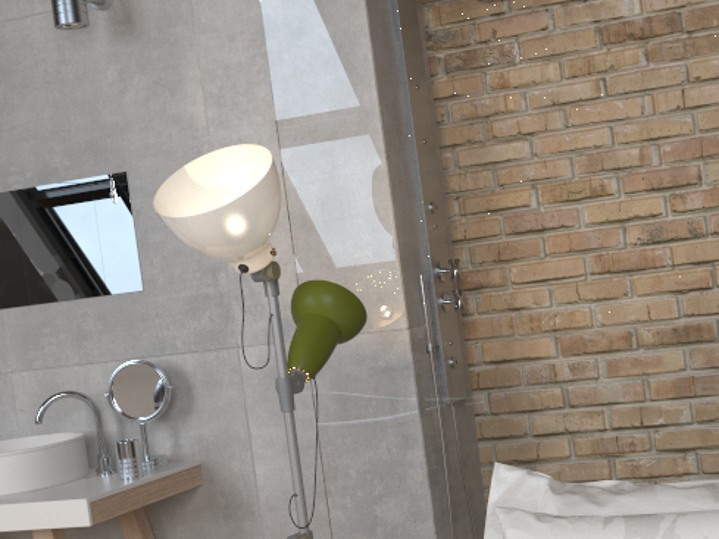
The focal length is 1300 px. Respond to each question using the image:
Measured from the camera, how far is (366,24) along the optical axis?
3141 mm

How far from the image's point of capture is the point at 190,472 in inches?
162

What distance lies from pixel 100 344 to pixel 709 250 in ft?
7.22

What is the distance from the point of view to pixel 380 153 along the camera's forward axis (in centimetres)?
314

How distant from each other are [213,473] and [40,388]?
2.26 feet

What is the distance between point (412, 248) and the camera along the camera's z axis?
3.12m

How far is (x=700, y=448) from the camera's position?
9.32 ft

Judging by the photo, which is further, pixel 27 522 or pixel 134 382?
pixel 134 382

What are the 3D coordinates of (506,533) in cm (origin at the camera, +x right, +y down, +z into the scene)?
(29, 52, 254)

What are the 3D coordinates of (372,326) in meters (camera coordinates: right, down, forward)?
(0.03, 0.14, 3.18)

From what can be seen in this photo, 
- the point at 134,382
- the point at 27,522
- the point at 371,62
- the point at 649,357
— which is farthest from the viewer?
the point at 134,382

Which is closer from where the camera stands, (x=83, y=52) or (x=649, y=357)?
(x=649, y=357)

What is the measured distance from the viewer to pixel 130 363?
4.11 m

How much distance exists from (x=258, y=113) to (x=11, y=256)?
1.02 meters

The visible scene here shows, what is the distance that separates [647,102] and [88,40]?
81.4 inches

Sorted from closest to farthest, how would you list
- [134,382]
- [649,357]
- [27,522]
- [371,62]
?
1. [649,357]
2. [371,62]
3. [27,522]
4. [134,382]

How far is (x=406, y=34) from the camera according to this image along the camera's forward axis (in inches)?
122

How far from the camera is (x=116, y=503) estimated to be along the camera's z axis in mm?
3774

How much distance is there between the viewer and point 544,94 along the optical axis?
296cm

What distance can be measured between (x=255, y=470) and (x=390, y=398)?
1.05 m

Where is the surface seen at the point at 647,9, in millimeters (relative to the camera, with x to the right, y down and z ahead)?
(635, -576, 2843)

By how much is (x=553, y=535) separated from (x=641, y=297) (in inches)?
26.1

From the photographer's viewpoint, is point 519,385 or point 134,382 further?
point 134,382
